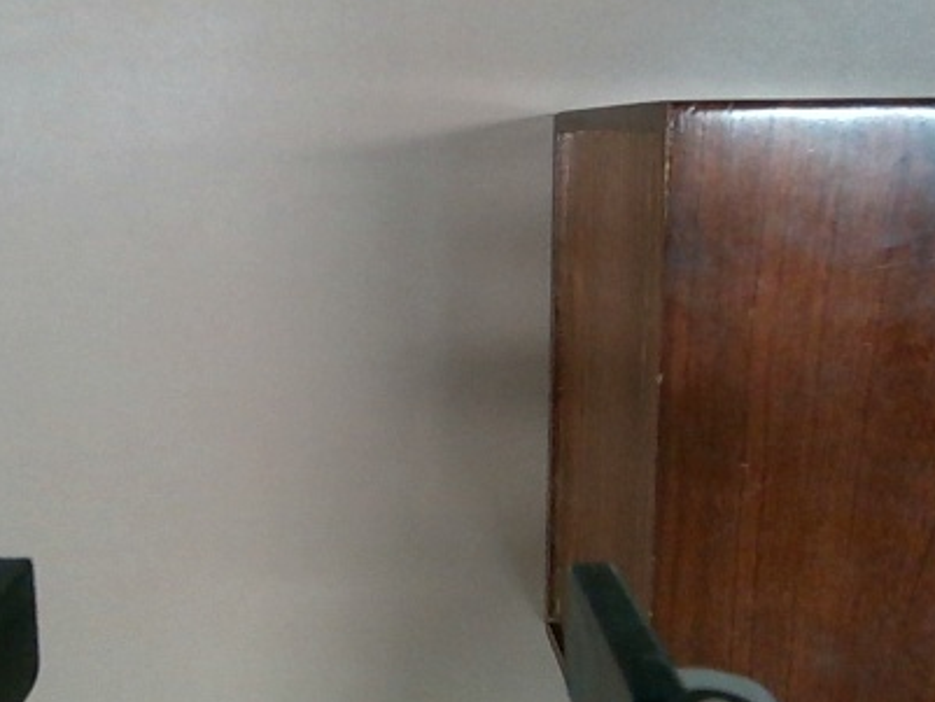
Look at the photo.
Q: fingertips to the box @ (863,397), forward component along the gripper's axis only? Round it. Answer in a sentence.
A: The forward offset of the box @ (863,397) from the gripper's fingertips along the tool axis is 21 cm.
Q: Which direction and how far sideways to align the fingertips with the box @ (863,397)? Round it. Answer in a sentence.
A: Relative to the jaws, the side-to-side position of the box @ (863,397) is 22 cm right.
